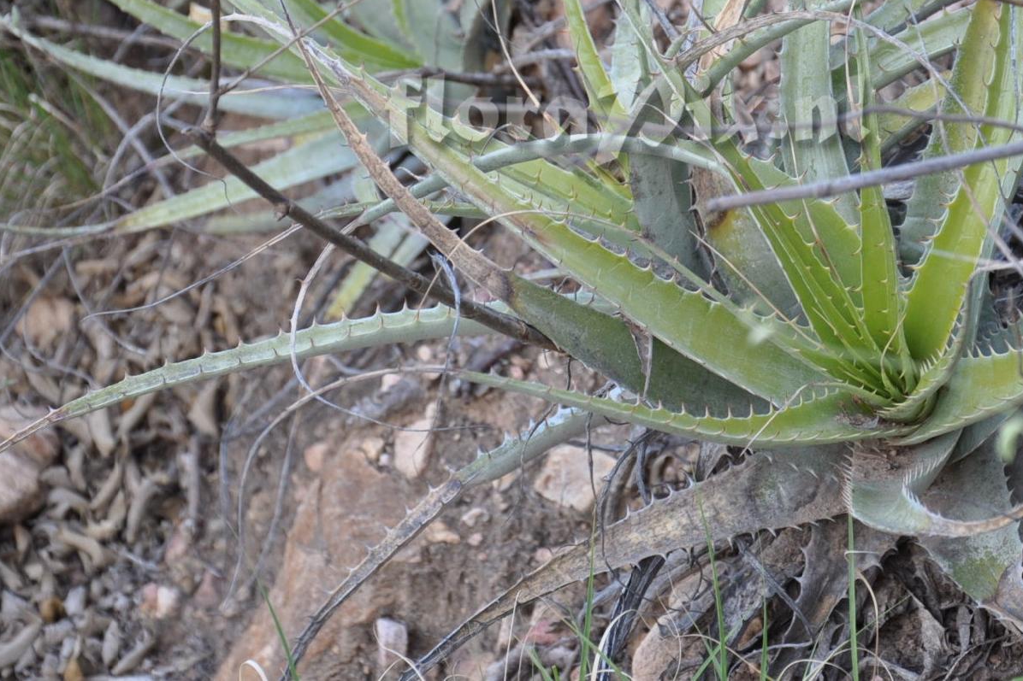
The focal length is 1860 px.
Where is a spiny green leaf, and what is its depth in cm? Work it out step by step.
Location: (715, 430)
Endpoints: (462, 375), (883, 433)
Size in the image = sqrt((883 - 462)^2 + (433 - 375)^2) = 425 px
Real size: about 22.0 cm
Distance from the camera = focal length * real size / size in the image = 1860 * 22.0 / 425 = 96.3 cm
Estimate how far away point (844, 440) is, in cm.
98.8
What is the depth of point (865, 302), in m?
1.008
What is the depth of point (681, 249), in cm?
107.3
